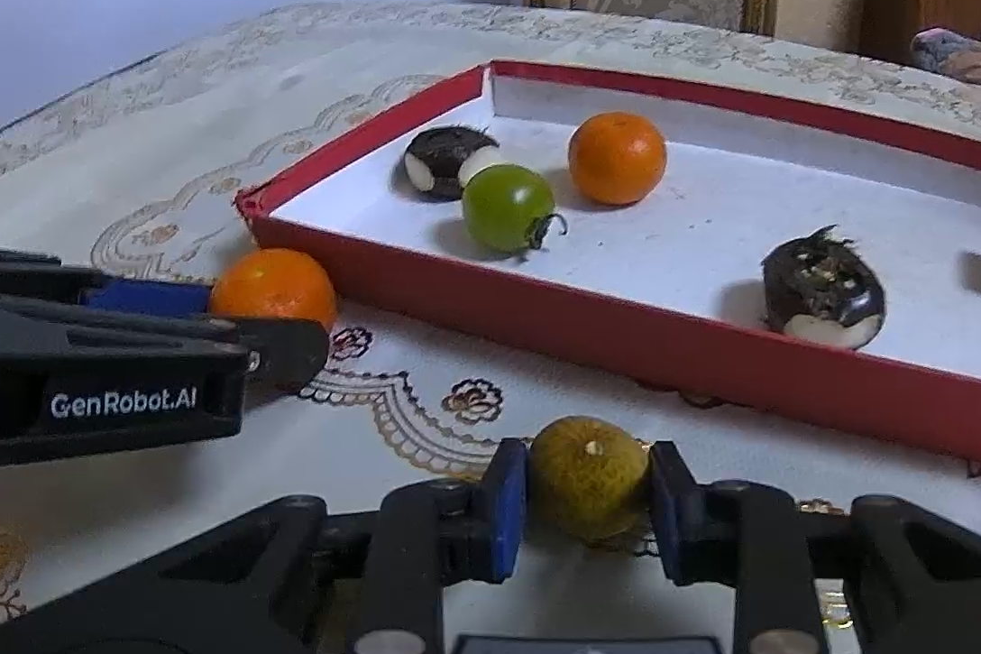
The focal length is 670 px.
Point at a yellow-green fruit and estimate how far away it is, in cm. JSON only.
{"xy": [588, 466], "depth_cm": 12.9}
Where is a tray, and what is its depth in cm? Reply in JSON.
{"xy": [848, 165], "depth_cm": 31.7}
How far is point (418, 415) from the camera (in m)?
0.190
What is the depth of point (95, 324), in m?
0.111
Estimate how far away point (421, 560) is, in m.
0.074
